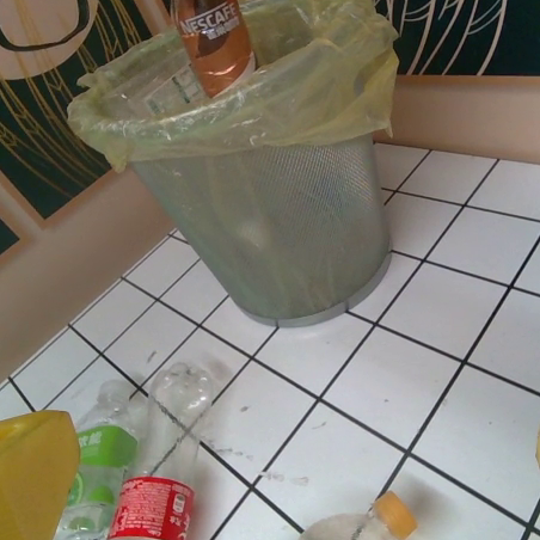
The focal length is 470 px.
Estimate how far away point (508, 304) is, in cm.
46.2
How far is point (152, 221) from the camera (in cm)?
81.8
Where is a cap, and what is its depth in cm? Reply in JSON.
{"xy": [393, 511], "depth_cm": 32.5}
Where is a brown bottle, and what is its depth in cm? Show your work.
Location: (207, 16)
Edges: (183, 41), (242, 17)
Apparent span = sqrt((242 - 183)**2 + (41 - 17)**2) = 64 px
Physical span ~ 4.9 cm
Depth = focal length * physical span / apparent span = 470 * 4.9 / 64 = 36.0 cm
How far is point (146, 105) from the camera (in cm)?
48.3
